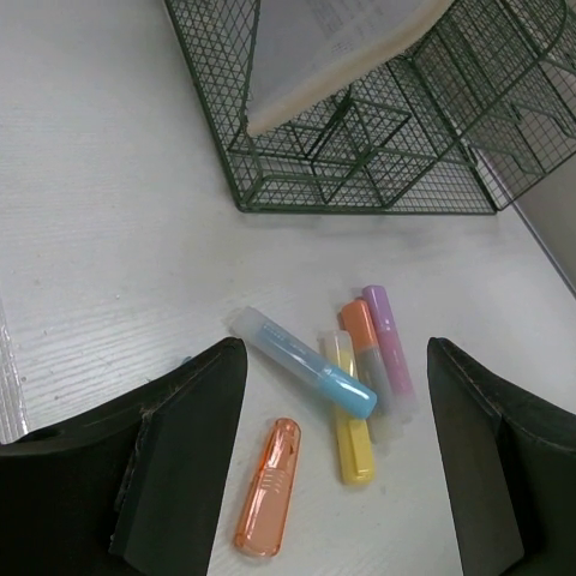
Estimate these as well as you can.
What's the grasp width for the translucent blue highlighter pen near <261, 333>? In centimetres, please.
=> 2.1
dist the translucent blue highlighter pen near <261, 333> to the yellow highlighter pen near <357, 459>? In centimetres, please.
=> 11.2
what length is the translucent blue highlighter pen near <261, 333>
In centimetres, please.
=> 11.7
